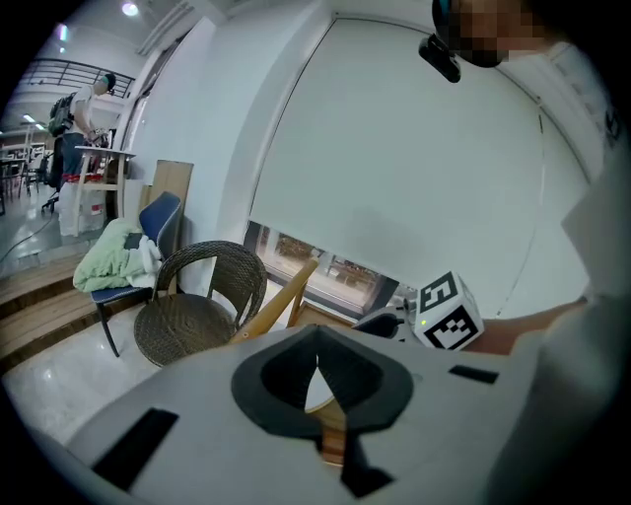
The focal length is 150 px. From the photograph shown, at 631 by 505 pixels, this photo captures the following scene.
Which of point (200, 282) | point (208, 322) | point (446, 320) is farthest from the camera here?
point (200, 282)

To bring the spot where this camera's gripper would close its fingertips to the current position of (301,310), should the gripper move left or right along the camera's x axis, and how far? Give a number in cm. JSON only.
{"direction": "left", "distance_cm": 4.9}

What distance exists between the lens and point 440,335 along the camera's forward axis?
0.124 metres

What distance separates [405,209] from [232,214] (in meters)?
0.886

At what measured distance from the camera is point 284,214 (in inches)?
30.81

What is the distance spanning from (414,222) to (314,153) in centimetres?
59.7

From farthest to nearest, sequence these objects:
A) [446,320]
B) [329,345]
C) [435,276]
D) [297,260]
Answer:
[297,260] → [435,276] → [446,320] → [329,345]

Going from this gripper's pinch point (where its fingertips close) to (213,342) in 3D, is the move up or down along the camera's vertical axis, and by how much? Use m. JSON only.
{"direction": "down", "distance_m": 0.307}

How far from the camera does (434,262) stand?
2.047ft

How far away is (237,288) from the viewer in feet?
2.040

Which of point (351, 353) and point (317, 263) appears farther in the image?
point (317, 263)

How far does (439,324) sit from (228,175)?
865 millimetres

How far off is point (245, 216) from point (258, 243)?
27.8cm

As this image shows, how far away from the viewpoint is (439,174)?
539mm

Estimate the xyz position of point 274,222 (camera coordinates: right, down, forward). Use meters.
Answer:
(-0.230, -0.162, 0.808)

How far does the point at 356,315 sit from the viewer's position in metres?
0.898

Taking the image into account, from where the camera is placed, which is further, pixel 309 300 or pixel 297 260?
pixel 297 260

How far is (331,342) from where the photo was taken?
8.8cm

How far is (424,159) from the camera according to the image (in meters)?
0.544

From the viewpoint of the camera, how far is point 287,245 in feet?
3.951

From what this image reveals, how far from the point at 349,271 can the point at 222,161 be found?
3.333 ft

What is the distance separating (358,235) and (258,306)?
531 millimetres

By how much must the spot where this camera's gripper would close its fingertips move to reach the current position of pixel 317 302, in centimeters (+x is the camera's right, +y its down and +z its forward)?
(0.7, 28.5, 85.0)

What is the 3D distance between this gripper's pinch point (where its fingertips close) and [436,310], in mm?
129

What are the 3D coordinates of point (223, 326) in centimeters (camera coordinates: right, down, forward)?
(-40.7, 33.4, 55.4)

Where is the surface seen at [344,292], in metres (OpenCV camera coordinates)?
(0.214, 0.304, 1.071)

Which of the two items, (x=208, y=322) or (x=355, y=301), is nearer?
(x=208, y=322)
